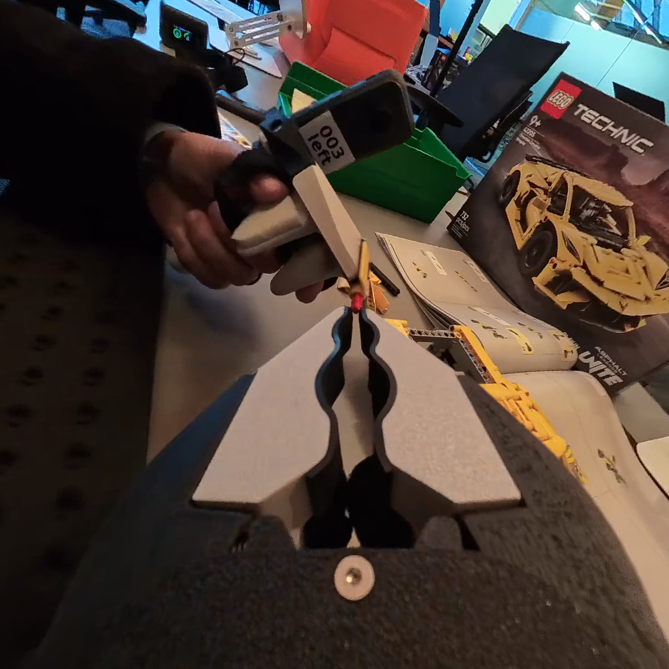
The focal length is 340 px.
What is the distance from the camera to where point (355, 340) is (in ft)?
1.025

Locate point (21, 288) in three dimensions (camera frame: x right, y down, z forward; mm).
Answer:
(-174, -26, 205)

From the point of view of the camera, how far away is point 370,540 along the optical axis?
172 mm

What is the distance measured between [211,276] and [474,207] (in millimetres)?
501

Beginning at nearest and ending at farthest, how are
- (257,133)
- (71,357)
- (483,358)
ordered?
(71,357) → (483,358) → (257,133)

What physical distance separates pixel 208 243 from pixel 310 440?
187 mm

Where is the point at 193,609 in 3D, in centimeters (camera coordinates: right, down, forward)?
(-1.9, 3.8, 4.7)

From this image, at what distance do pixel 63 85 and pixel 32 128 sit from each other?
3.5 centimetres

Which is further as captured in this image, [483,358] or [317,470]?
[483,358]

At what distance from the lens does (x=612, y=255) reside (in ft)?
1.344

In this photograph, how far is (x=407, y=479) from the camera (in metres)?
0.066

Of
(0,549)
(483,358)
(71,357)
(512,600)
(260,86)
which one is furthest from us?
(260,86)

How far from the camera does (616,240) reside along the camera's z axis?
40.6 centimetres

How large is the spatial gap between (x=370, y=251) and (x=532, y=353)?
0.770 feet

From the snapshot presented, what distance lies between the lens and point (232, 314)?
0.914ft

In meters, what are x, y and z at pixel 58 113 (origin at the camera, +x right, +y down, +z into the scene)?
(-0.176, -0.142, 0.238)

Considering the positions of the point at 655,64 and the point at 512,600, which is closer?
the point at 512,600

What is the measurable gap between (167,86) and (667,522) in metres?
0.573

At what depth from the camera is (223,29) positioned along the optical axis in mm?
1003

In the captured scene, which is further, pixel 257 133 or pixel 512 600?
pixel 257 133

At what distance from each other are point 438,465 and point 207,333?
22.2 cm

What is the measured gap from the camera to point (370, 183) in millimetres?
535

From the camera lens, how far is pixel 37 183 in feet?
0.857
